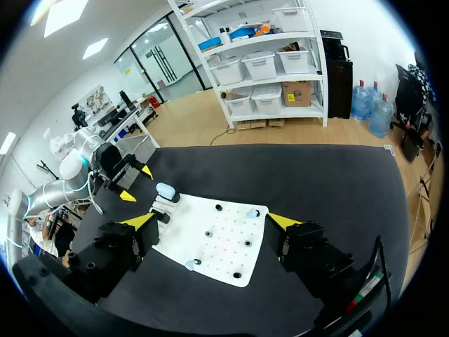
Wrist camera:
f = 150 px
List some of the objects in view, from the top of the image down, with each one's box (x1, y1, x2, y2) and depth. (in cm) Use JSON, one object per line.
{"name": "white storage bin", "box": [277, 47, 309, 74], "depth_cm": 95.7}
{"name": "white storage bin", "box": [242, 51, 276, 80], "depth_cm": 104.9}
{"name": "white storage bin", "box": [210, 56, 243, 86], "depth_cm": 122.7}
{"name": "white metal shelf", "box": [217, 65, 322, 91], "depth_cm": 95.4}
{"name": "cardboard box", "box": [282, 81, 311, 107], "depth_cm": 125.9}
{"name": "white storage bin", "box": [251, 83, 282, 114], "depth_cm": 131.1}
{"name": "white storage bin", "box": [227, 86, 255, 116], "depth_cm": 155.0}
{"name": "white metal shelf", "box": [231, 100, 323, 121], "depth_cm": 125.1}
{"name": "cardboard box", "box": [268, 119, 285, 127], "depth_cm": 154.4}
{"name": "cardboard box", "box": [250, 119, 267, 128], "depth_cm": 166.0}
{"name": "cardboard box", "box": [236, 121, 251, 130], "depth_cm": 176.3}
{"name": "light blue plastic part", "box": [156, 183, 176, 200], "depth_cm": 32.5}
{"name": "white perforated board", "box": [153, 194, 268, 287], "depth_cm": 25.2}
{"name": "light blue plastic part", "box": [247, 209, 260, 218], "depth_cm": 26.1}

